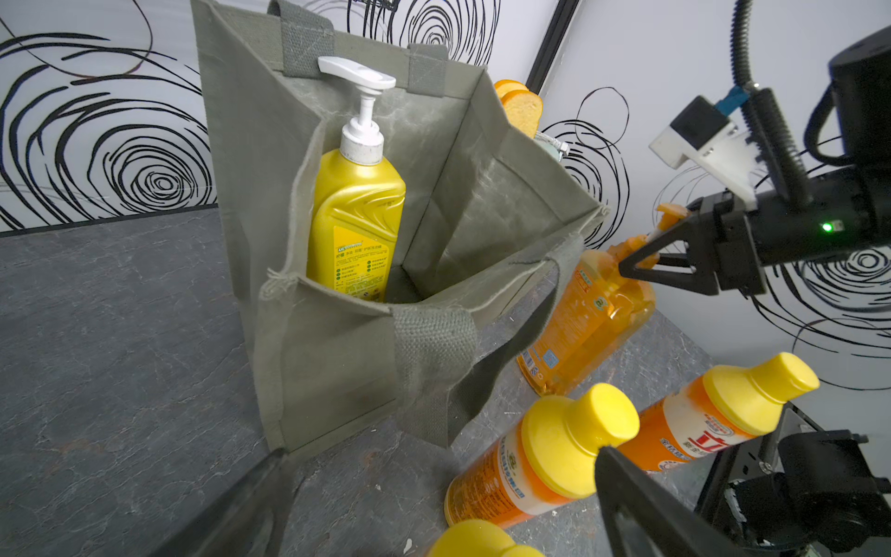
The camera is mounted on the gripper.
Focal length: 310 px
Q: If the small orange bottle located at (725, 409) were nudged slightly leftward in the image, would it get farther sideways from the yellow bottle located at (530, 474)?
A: No.
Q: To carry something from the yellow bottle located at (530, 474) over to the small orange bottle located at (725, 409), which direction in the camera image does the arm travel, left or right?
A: Right.
